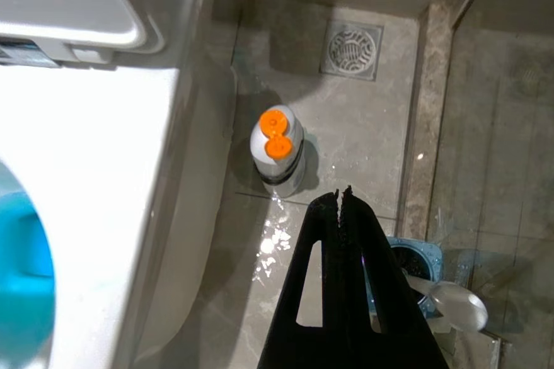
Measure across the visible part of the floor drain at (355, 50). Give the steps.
Actual size ≈ 10.1 cm
Edges: (324, 46), (378, 54)
Size in the image = √((378 - 324)² + (54 - 46)²) = 55 px
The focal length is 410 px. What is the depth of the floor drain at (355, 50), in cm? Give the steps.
Depth = focal length × actual size / size in the image = 410 × 10.1 / 55 = 75.3 cm
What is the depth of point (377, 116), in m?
0.738
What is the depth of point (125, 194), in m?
0.306
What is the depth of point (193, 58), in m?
0.331
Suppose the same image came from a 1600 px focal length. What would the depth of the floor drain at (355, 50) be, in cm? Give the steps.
Depth = focal length × actual size / size in the image = 1600 × 10.1 / 55 = 293.8 cm
